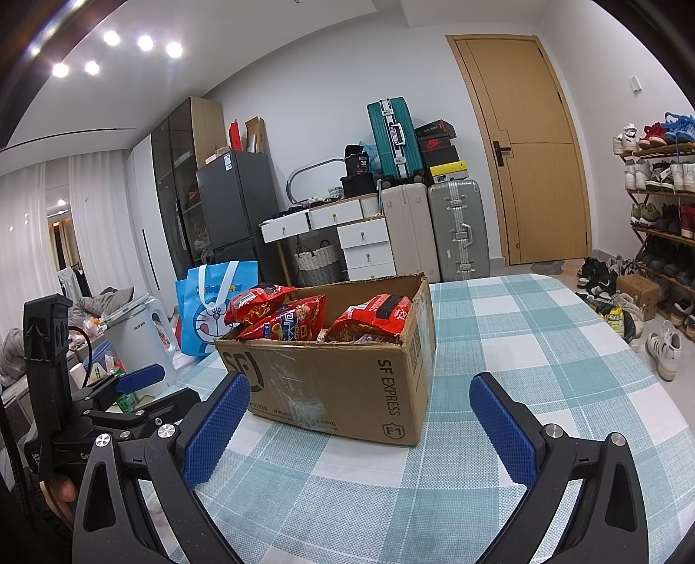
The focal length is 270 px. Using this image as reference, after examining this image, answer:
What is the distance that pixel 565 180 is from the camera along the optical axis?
1807 millimetres

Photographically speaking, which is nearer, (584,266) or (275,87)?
(584,266)

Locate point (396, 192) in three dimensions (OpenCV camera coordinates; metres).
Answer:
(0.263, -0.787, 1.820)

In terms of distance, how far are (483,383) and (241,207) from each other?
2316 millimetres

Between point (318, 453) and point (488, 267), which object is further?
point (488, 267)

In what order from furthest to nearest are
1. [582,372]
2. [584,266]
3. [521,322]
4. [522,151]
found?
[522,151]
[584,266]
[521,322]
[582,372]

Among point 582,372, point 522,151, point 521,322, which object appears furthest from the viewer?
point 522,151

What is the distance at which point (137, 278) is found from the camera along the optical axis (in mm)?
2666

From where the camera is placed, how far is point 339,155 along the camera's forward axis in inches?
90.26

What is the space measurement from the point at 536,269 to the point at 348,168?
187.5cm

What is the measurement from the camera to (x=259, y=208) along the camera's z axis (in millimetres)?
2147

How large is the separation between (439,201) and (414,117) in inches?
45.82

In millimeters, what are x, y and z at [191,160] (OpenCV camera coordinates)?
(-1766, -1464, 2094)

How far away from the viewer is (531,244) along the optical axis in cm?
217.9

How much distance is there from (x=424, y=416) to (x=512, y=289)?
1.269ft

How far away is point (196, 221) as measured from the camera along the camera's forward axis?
233.8 cm

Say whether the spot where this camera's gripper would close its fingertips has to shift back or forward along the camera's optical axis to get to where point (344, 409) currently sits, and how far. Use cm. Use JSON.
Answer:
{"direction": "forward", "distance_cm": 8.7}

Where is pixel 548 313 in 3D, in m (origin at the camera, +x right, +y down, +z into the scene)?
(0.311, 0.022, 0.359)

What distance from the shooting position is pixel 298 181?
240.8 centimetres

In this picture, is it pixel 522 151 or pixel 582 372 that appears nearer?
pixel 582 372

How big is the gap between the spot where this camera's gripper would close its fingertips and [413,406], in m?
0.086

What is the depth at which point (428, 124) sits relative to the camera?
2072mm

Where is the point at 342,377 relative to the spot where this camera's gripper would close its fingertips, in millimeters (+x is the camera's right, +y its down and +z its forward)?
(-15, 23, 71)

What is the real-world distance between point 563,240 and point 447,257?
4.463ft

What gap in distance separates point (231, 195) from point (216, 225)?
34.1 cm

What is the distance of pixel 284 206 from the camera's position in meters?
2.466

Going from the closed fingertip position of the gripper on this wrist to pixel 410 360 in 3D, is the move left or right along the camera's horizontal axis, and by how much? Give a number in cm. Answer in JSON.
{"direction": "right", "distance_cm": 3.5}
